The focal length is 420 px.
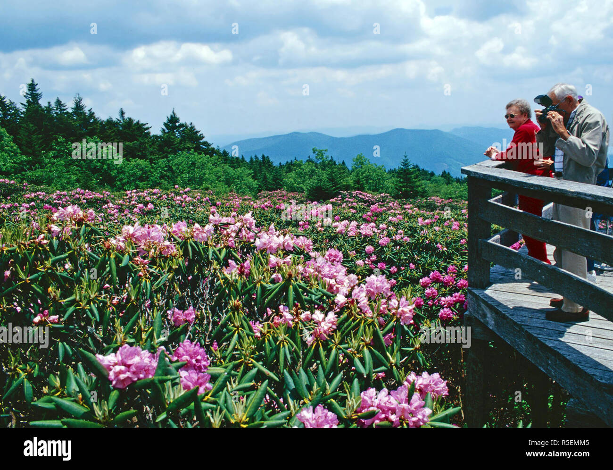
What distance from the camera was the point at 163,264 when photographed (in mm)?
2893

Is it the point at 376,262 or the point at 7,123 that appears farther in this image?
the point at 7,123

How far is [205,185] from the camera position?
23.9m

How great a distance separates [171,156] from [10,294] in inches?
1362

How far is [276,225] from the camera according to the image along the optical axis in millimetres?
8742

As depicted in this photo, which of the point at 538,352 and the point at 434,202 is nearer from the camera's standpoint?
the point at 538,352

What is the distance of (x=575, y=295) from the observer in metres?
2.60

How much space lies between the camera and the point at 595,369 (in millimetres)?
2396

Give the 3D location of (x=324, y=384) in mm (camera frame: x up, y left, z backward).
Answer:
(-687, -84, -1920)

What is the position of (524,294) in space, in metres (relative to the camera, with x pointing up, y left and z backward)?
(-0.51, -1.88, -3.59)

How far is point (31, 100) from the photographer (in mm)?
51312

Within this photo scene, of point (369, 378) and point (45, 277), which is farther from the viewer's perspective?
point (45, 277)

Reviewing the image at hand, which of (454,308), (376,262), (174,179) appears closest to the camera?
(454,308)

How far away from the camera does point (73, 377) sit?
1732 mm

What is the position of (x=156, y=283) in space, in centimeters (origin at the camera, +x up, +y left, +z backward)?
(-32, 98, -274)

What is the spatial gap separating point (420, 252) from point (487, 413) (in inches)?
105

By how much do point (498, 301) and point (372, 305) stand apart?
4.47ft

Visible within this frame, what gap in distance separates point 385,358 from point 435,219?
6033 millimetres

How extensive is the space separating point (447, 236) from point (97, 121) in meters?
51.2

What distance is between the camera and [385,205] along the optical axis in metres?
13.1

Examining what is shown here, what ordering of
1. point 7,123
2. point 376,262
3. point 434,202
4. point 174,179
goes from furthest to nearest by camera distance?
1. point 7,123
2. point 174,179
3. point 434,202
4. point 376,262

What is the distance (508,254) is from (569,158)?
836 mm

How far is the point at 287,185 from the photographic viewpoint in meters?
41.6
